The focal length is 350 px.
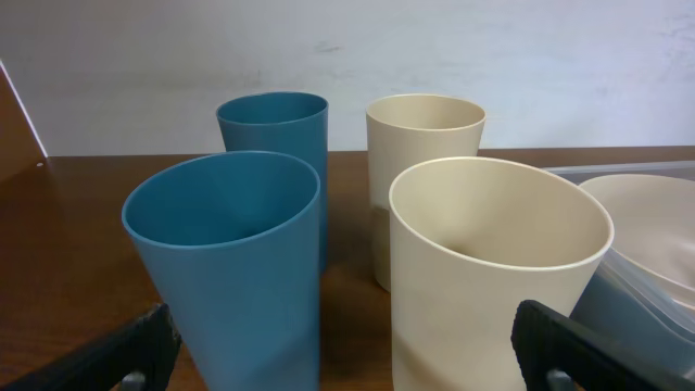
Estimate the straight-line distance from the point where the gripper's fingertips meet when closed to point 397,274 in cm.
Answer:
6.4

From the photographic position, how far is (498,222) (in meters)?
0.20

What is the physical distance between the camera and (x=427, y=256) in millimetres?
131

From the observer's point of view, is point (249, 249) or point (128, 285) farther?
point (128, 285)

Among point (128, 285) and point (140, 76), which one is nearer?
point (128, 285)

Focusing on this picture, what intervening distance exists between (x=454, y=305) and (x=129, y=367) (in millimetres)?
106

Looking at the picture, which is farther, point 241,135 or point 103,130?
point 103,130

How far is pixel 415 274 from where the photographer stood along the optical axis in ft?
0.46

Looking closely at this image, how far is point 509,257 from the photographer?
201mm

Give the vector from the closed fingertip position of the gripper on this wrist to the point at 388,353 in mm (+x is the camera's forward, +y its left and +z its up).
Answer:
(185, -33, -92)

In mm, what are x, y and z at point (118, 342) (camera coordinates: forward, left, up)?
(72, 47, -30)

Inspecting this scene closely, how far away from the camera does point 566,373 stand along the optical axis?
75 millimetres

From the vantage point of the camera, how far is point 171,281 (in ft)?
0.47

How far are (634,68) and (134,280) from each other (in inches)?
29.78

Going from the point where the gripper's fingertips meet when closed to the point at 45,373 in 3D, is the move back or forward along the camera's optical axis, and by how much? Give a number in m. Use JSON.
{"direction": "back", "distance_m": 0.035}

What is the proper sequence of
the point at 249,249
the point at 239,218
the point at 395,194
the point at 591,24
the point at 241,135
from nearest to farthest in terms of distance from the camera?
the point at 249,249
the point at 395,194
the point at 239,218
the point at 241,135
the point at 591,24

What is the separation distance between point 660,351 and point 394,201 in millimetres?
194

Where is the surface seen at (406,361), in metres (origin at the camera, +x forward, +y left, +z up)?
(0.181, -0.030, -0.085)

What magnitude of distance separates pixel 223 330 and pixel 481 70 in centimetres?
54.6

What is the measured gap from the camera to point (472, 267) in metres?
0.12

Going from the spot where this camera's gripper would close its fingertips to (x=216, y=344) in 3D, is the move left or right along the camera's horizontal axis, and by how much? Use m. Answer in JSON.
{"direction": "left", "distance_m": 0.060}

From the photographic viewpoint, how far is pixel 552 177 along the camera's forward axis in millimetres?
173

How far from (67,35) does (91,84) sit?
7.4 cm

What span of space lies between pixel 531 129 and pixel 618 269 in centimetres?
44.3

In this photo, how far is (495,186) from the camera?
0.20 m

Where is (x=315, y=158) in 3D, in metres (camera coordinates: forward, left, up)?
(0.281, 0.026, 0.030)

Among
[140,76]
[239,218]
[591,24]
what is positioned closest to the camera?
[239,218]
